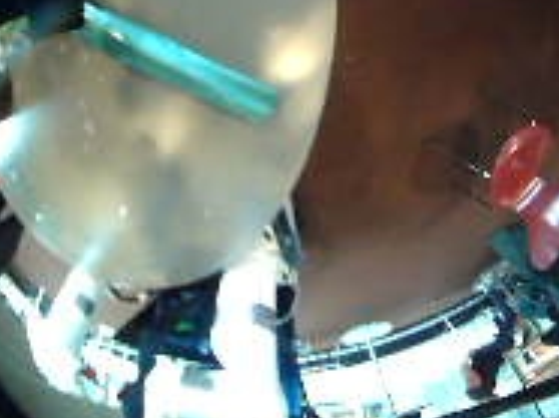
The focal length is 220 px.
What depth would a depth sensor at the camera report for point <506, 290>?
79.0 inches
How far away from the viewer does point <268, 94> sit?
8.0 inches
Work out how far point <377, 314> is from the camera's viewpoint.
85.8 inches
Which is closest to the camera between point <467, 202> and point <262, 218>?
point <262, 218>
